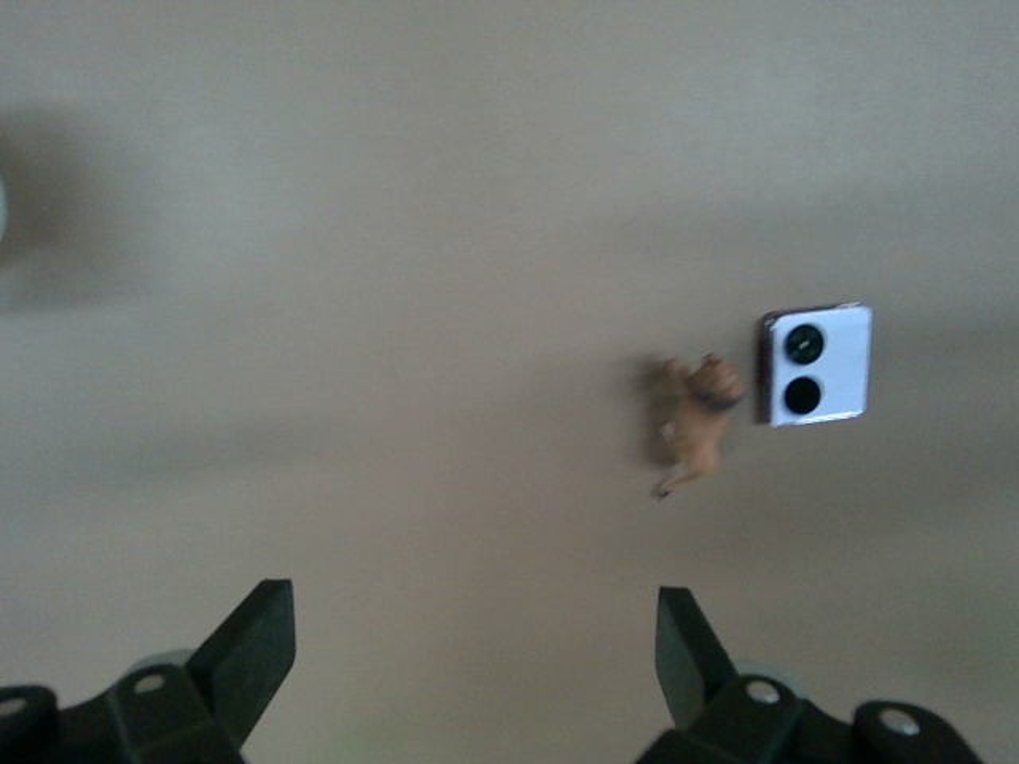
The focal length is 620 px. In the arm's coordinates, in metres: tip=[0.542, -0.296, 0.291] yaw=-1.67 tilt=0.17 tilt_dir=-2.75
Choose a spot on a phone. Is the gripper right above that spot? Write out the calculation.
Phone: pixel (815, 349)
Where the gripper would land: (468, 380)
Gap right in the image ≈ 0.259 m
Gap up in the image ≈ 0.018 m
Image right, in the arm's axes = (cos(yaw), sin(yaw)) = (cos(-1.67), sin(-1.67)) = (-0.099, -0.995)
Image up, in the arm's axes = (-sin(yaw), cos(yaw)) = (0.995, -0.099)
Move = gap right × image right + gap up × image up = 0.259 × (-0.099, -0.995) + 0.018 × (0.995, -0.099) = (-0.008, -0.259) m
Goal = tip + move = (0.542, -0.296) + (-0.008, -0.259) = (0.534, -0.555) m
Length of the move = √((-0.008)² + (-0.259)²) = 0.259 m
Lined up (within 0.02 m)? 0.259 ≥ 0.02, so no
